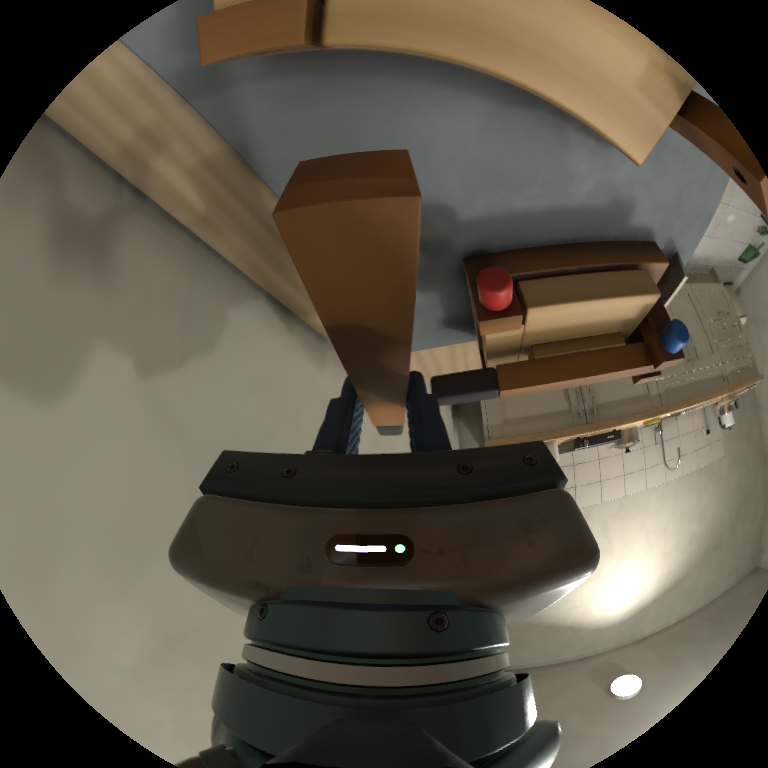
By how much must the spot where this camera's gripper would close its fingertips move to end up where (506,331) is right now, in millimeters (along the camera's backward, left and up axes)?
(-21, -94, 42)

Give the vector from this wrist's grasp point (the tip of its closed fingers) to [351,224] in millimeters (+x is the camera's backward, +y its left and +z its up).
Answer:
(125, 6, 29)

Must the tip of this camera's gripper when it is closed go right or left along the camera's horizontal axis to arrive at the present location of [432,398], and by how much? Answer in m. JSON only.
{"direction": "right", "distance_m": 0.023}

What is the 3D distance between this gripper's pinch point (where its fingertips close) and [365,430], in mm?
259

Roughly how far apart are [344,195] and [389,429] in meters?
0.208

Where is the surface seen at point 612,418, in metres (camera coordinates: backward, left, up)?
(-0.890, -1.065, -0.161)

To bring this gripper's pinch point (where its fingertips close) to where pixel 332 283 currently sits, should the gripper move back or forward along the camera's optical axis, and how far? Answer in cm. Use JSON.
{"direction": "back", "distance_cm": 11.1}

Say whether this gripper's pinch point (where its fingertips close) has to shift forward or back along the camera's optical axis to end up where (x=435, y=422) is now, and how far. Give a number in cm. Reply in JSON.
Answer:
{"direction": "back", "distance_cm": 5.4}

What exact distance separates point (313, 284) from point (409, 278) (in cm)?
2.1

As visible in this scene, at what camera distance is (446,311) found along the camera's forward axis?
0.862ft

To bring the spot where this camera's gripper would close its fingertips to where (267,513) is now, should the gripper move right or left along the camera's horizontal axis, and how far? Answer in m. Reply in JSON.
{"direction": "left", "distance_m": 0.030}

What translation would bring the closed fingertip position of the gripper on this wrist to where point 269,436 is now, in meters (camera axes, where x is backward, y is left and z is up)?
(-0.057, 0.105, -0.046)

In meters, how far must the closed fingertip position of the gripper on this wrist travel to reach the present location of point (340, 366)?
0.214

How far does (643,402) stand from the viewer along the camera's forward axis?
830 mm

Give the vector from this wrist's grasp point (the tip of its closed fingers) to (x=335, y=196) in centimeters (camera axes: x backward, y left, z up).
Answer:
(12.9, 0.8, 3.2)

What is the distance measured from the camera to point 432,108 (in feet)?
0.258

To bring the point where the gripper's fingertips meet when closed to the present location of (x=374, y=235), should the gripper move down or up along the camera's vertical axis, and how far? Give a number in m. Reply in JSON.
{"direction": "up", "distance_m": 0.028}

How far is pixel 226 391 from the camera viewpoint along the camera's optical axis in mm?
183

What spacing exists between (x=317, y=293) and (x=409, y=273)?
0.83 inches

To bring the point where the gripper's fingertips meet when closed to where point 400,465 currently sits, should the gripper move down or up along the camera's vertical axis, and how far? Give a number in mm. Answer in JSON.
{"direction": "down", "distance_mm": 21}
